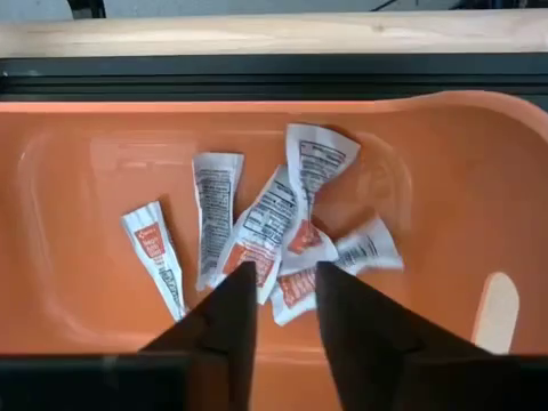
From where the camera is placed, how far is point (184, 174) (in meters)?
0.158

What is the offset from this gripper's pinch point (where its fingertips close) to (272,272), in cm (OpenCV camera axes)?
(-0.4, 1.0, 5.6)

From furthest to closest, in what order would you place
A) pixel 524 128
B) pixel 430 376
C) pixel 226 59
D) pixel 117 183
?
pixel 117 183, pixel 226 59, pixel 524 128, pixel 430 376

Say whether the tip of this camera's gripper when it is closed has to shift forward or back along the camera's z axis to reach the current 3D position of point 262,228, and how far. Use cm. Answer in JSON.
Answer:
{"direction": "forward", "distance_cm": 5.2}

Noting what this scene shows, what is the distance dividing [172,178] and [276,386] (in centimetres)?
10.9

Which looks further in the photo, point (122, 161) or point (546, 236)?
point (122, 161)

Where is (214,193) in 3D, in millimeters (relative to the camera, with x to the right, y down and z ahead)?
(-26, -5, 159)

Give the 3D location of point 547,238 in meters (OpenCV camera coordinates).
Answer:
(0.060, 0.007, 0.084)

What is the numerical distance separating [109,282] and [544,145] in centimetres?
17.7

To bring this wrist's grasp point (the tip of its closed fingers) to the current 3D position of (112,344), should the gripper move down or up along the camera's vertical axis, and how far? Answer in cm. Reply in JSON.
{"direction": "down", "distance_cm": 5.2}

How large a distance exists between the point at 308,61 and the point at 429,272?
9.4 centimetres

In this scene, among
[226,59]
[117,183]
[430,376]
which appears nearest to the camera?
[430,376]

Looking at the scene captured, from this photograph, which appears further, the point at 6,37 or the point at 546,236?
the point at 6,37

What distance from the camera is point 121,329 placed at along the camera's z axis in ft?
0.610

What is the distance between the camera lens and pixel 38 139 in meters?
0.154

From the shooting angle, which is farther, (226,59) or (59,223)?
(59,223)

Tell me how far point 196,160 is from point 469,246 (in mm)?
106

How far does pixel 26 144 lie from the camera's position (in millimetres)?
153

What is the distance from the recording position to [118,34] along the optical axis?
5.72 inches

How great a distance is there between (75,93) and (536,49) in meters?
0.168

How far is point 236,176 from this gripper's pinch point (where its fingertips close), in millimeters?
60

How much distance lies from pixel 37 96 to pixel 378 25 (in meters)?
0.133

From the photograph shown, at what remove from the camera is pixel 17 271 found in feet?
0.546

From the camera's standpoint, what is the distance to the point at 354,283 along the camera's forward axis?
90mm

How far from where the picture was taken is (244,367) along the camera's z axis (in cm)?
7.4

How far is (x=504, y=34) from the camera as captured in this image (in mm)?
137

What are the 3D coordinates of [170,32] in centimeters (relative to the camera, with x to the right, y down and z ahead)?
(-4.1, -6.9, 14.5)
